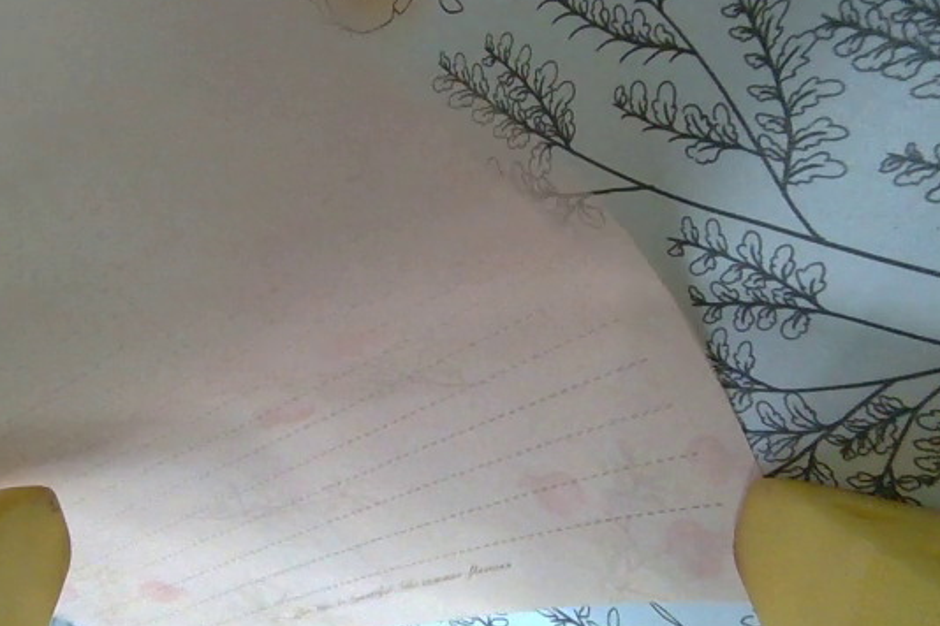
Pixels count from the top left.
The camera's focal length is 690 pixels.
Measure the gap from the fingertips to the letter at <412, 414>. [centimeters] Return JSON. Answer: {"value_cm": 3.7}
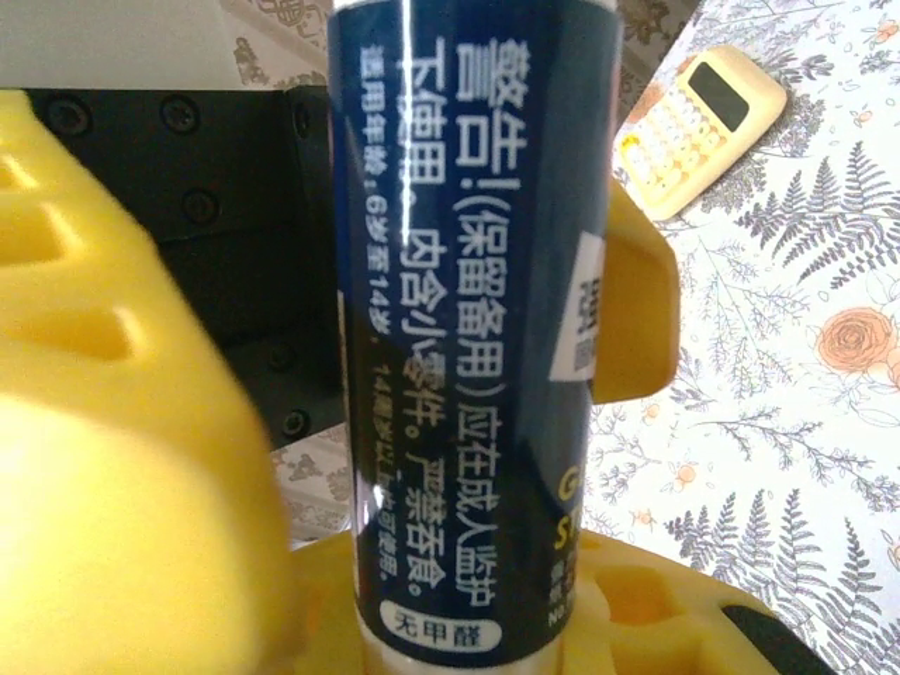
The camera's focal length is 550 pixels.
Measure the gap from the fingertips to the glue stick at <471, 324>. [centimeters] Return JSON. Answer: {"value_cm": 5.8}
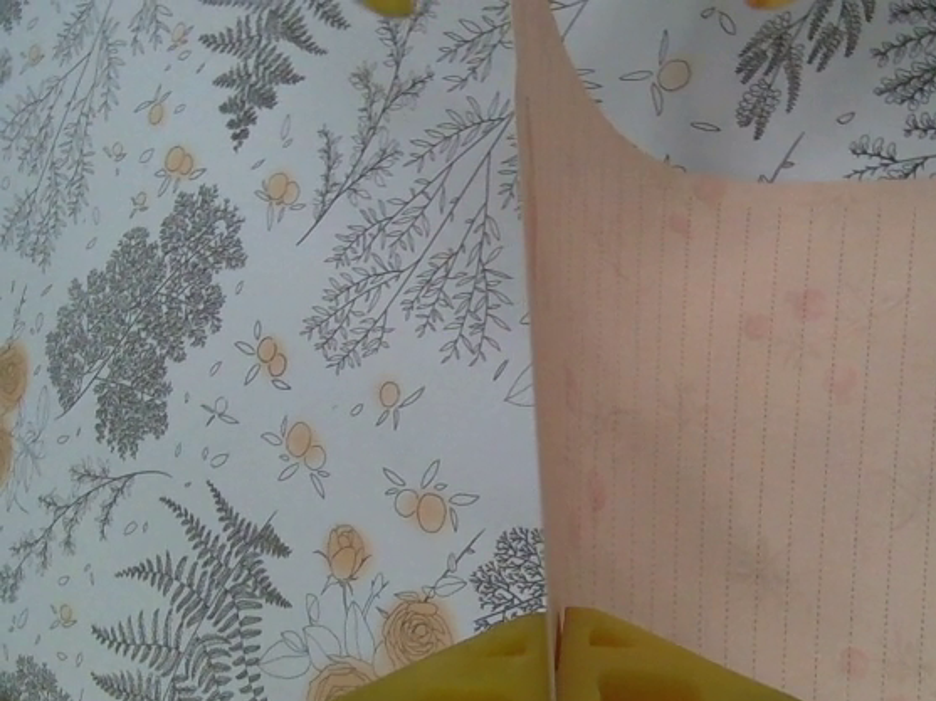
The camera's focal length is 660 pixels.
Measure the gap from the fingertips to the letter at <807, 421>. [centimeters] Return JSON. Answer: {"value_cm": 10.6}
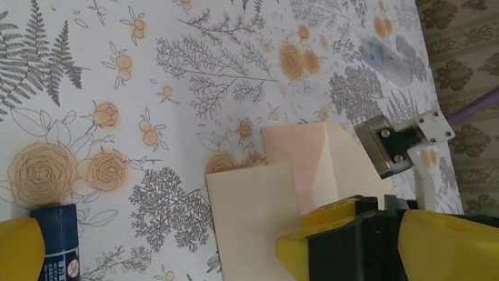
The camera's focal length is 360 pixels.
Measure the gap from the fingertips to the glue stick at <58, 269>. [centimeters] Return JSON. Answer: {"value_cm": 13.9}
